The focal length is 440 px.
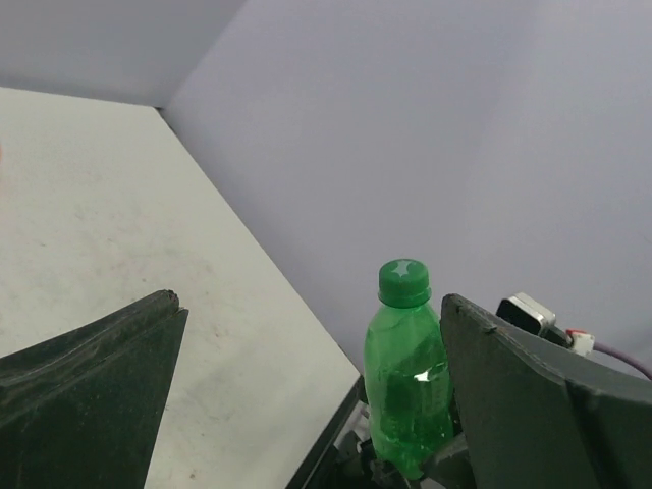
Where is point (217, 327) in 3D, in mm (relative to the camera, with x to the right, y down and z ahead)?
(-163, 125, 658)

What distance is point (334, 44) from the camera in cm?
82.5

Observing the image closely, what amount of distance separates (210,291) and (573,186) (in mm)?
627

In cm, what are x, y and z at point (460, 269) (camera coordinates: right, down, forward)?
(25.1, 4.7, 82.1)

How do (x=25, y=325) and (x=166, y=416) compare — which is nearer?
(x=25, y=325)

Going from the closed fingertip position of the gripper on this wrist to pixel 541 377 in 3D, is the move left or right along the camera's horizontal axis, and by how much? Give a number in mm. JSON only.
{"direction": "right", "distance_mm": 45}

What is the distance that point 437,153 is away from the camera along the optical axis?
31.48 inches

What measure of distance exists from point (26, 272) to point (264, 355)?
1.143 ft

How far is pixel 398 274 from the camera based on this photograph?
0.873ft

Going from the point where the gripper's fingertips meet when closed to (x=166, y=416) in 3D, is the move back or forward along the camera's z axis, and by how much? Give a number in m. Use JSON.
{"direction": "forward", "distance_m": 0.358}

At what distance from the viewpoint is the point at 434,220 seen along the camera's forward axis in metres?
0.822

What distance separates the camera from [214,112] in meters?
0.937

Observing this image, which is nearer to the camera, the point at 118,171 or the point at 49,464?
the point at 49,464

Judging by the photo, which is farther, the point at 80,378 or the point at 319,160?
the point at 319,160

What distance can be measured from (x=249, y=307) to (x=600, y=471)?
2.314ft

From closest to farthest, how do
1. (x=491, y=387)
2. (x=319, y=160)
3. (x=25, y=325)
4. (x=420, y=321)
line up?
(x=491, y=387), (x=420, y=321), (x=25, y=325), (x=319, y=160)

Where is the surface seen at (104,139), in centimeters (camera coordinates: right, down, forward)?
(-37.4, -17.8, 73.9)

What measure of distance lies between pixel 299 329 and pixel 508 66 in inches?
22.88

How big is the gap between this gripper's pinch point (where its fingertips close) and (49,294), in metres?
0.464

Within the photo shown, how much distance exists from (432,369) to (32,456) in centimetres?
24.4

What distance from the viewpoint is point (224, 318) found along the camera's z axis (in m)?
0.681

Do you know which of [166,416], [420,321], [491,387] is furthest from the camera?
[166,416]

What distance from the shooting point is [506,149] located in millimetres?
763

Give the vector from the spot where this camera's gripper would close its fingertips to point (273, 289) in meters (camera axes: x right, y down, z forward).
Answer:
(-0.093, 0.067, 0.680)

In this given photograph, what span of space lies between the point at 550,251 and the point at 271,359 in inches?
20.30

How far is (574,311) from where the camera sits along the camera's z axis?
790 millimetres

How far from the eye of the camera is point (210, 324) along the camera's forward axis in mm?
651
